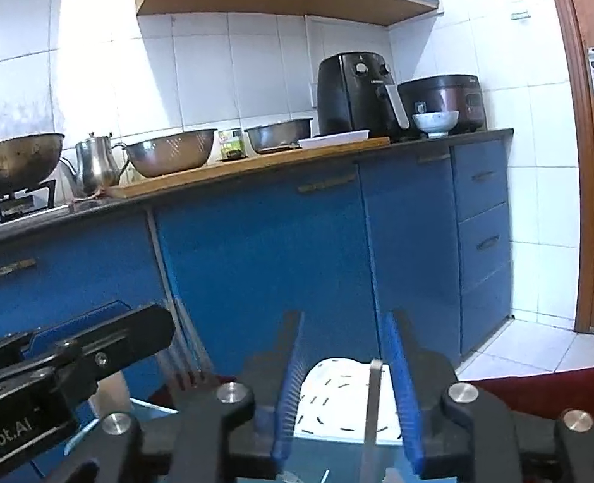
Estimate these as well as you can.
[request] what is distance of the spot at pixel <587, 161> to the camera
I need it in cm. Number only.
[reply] 101.8
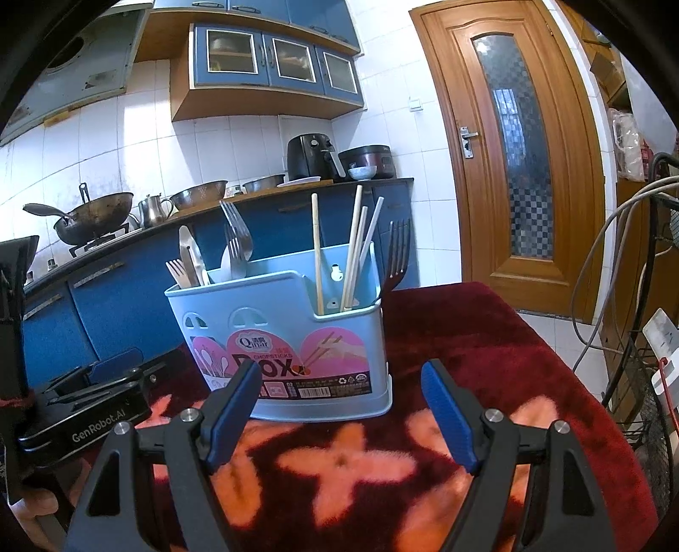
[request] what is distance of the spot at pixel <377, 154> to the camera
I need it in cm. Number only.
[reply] 125.3
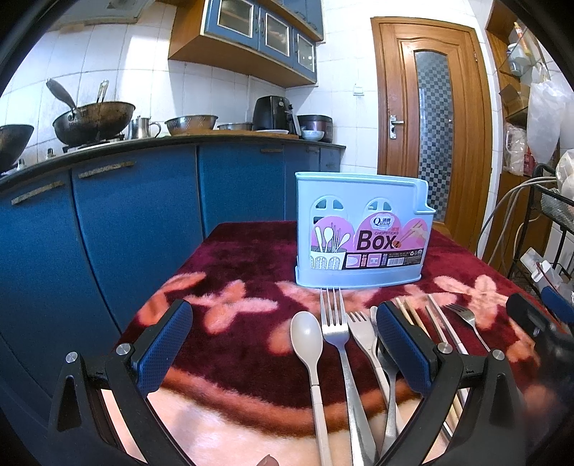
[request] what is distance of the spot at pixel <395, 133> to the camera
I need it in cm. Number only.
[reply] 128.5
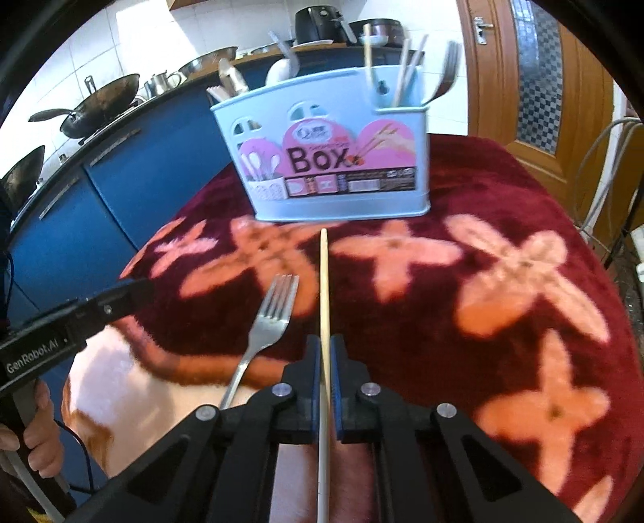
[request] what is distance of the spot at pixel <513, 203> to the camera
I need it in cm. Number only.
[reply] 20.8
